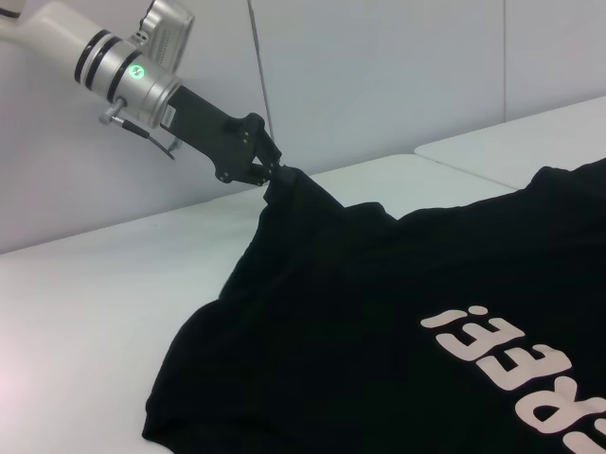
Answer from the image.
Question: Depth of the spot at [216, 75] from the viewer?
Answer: 76.2 cm

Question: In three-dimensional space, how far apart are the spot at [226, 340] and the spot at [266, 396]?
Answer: 7.5 cm

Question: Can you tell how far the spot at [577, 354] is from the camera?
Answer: 37.1 cm

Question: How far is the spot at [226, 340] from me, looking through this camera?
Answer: 43.2 cm

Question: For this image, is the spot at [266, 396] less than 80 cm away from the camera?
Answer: yes

